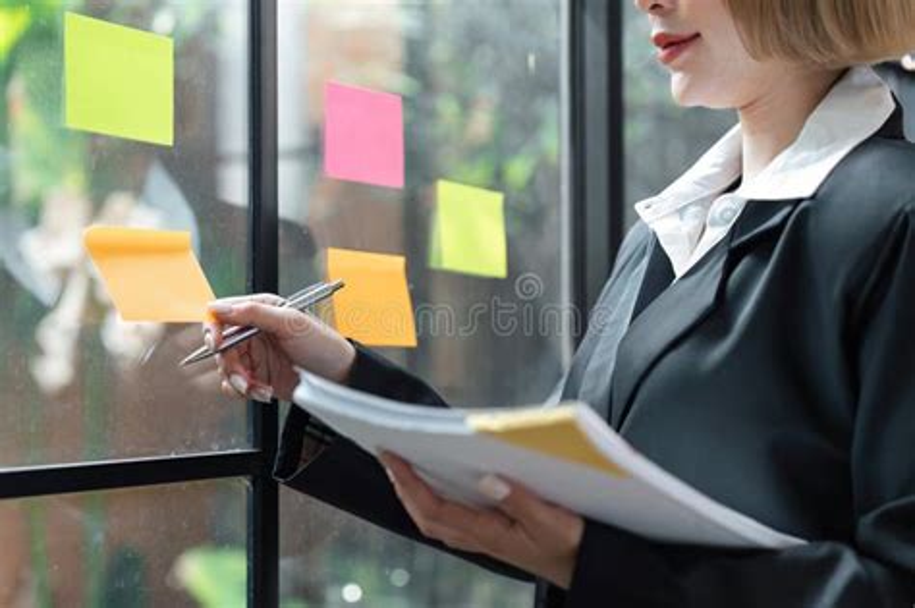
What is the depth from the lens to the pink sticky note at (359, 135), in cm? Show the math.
Edge pixels: (363, 88), (364, 183)
Real span across the view: about 7.2 cm
Apparent span = sqrt((364 - 363)^2 + (183 - 88)^2) = 95 px
Focal length: about 2630 px
Distance = focal length * real span / apparent span = 2630 * 7.2 / 95 = 199.3 cm
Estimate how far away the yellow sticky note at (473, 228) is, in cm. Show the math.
Edge pixels: (469, 184), (469, 275)
Real span across the view: about 7.2 cm
Apparent span = 275 - 184 = 91 px
Distance = focal length * real span / apparent span = 2630 * 7.2 / 91 = 208.1 cm
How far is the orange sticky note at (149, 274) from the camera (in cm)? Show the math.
Edge pixels: (85, 230), (207, 321)
Real span across the view: about 10.6 cm
Apparent span = sqrt((207 - 85)^2 + (321 - 230)^2) = 152 px
Distance = focal length * real span / apparent span = 2630 * 10.6 / 152 = 183.4 cm
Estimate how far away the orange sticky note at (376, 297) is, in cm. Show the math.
Edge pixels: (370, 251), (370, 346)
Real span across the view: about 7.1 cm
Apparent span = 346 - 251 = 95 px
Distance = focal length * real span / apparent span = 2630 * 7.1 / 95 = 196.6 cm
